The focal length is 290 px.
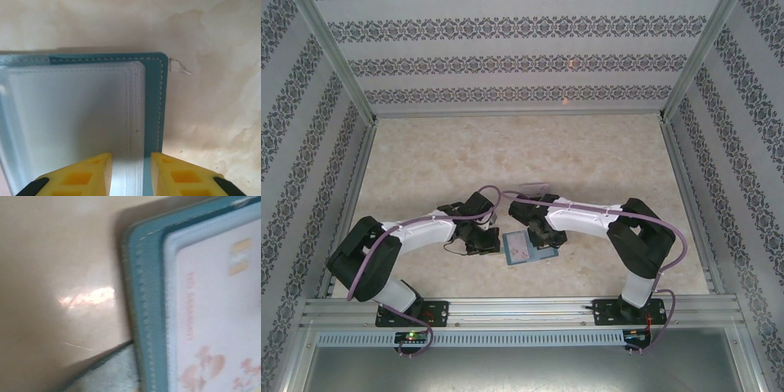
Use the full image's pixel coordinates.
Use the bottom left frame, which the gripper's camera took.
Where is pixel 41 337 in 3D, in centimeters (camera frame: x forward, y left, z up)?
(7.9, 2.6, -1.3)

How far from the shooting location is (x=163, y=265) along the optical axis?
8.8 cm

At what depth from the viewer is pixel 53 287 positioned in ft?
0.250

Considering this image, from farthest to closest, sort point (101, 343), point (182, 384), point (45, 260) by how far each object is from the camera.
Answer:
point (182, 384) → point (101, 343) → point (45, 260)

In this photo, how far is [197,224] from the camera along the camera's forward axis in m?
0.089

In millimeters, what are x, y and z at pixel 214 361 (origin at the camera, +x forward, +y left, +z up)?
(121, -34, -28)

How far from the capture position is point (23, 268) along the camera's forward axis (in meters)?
0.070

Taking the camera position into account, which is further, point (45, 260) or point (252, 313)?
point (252, 313)

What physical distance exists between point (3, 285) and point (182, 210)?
0.054 meters

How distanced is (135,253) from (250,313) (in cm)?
6.4

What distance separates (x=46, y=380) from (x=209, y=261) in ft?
0.211

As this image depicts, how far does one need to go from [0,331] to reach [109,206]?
4.4cm

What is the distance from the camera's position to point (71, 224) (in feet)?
0.239

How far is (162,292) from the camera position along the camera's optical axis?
91mm

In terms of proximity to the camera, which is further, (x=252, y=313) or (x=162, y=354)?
(x=252, y=313)

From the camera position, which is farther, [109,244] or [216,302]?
[216,302]

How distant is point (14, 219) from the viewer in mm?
65

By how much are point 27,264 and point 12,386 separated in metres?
0.037

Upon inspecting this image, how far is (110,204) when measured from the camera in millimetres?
78

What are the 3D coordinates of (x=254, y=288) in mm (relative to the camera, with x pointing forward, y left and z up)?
(117, -47, 2)

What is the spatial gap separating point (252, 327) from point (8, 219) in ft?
0.349

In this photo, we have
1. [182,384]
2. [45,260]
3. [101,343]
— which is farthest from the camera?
[182,384]

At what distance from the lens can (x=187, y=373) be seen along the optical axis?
113 millimetres
